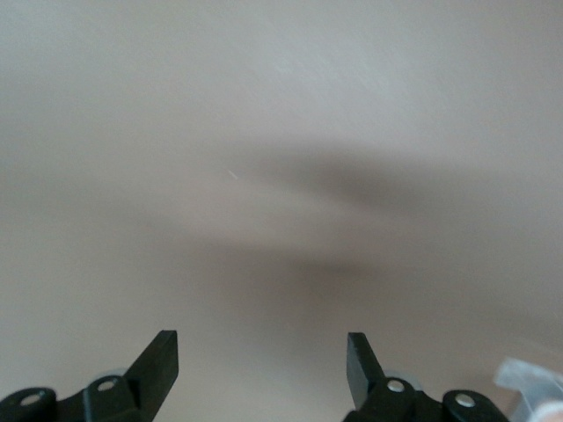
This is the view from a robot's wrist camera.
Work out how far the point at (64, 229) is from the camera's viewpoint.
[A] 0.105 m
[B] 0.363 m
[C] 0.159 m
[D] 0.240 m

[B]

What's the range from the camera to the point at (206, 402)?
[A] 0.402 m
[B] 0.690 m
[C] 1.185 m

[A]

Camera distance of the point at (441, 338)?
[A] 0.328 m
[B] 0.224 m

[A]

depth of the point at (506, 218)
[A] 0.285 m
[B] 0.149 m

[A]

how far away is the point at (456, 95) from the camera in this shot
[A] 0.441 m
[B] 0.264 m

[B]

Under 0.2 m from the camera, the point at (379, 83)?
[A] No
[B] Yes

[A]

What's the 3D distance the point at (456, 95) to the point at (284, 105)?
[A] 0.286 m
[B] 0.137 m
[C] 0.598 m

[B]

